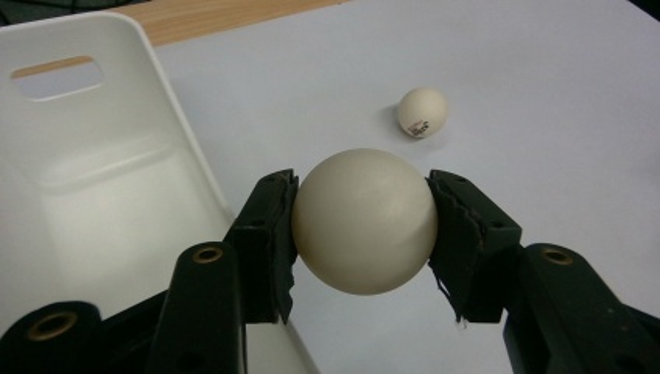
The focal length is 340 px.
Operator: What's the 3D distance the surface at 523,134 to the surface at 414,33?
(A) 2 in
(B) 6 in
(C) 3 in
(D) 4 in
Robot: B
Operator: Distance of the surface at 519,340 relative to the surface at 106,120?
(A) 10 in
(B) 19 in
Robot: A
Operator: What's the distance from my viewpoint to the surface at 523,134?
(A) 7 in
(B) 12 in
(C) 20 in
Robot: B
Operator: how far away is the surface at 414,33 from the camera in this shot
(A) 14 in
(B) 26 in
(C) 4 in
(D) 8 in
Robot: A
Operator: Could you check which is nearer to the camera, the surface at 106,120 or the surface at 439,45?
(A) the surface at 106,120
(B) the surface at 439,45
Robot: A
